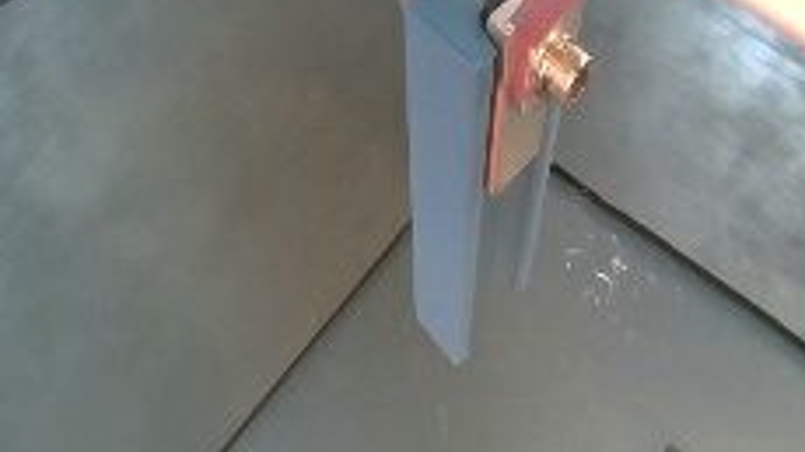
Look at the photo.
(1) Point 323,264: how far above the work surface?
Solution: 2.8cm
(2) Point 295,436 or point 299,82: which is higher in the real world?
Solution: Point 299,82
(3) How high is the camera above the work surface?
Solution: 32.4cm
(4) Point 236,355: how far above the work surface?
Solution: 3.1cm
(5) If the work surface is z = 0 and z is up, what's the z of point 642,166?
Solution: 3.3cm
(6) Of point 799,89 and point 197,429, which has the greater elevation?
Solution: Point 799,89
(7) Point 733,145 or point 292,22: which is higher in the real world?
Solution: Point 292,22
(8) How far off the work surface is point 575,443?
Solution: 0.0cm
